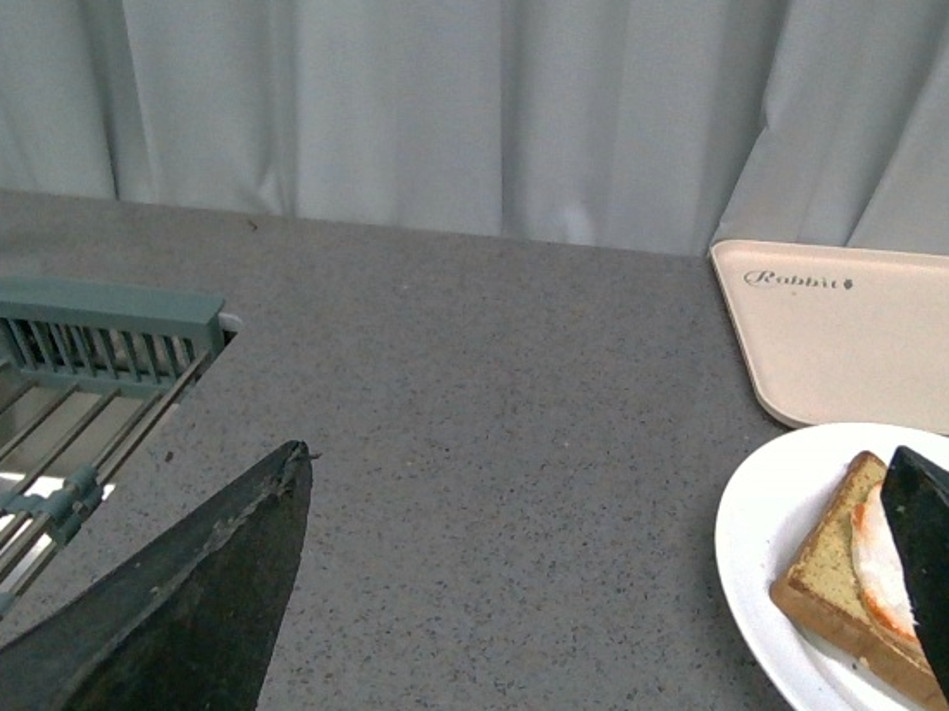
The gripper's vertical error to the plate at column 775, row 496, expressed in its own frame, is 7.6 in down.
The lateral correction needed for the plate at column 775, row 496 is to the right.
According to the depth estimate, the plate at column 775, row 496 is 14.7 in from the camera.
